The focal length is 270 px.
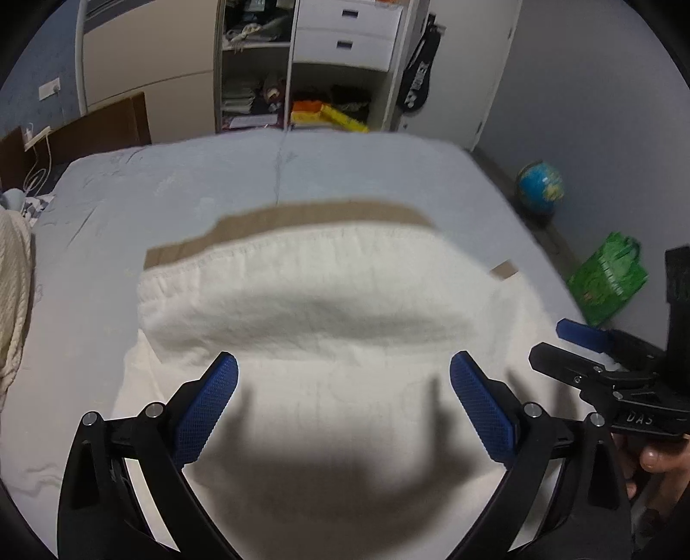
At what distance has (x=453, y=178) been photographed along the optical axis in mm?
671

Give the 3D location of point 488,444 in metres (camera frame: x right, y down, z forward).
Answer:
(0.049, 0.056, 0.069)

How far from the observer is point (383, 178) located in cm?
60.7

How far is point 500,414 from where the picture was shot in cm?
6.6

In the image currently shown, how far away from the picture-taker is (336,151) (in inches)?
26.00

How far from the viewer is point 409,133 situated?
5.683 feet

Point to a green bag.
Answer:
(608,280)

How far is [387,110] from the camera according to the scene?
115.8 cm

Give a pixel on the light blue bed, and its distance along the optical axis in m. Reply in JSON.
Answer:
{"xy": [301, 172], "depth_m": 0.580}

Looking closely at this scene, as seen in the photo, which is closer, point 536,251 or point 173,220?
point 173,220

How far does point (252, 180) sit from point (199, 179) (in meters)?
0.141

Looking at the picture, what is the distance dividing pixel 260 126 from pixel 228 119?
9.34 inches

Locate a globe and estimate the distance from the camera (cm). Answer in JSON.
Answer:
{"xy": [541, 185], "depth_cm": 104.1}

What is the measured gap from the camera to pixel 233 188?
51.7cm

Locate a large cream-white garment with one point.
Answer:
(311, 336)

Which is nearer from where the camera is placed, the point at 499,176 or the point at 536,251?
the point at 536,251

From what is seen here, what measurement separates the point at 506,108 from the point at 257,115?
72.97 inches

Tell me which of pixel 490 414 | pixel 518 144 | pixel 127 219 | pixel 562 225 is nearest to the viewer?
pixel 490 414

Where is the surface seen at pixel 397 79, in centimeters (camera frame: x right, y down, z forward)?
(25.9, -103.3, 103.0)

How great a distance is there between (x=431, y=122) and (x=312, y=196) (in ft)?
5.656

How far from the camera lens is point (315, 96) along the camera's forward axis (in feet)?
4.669
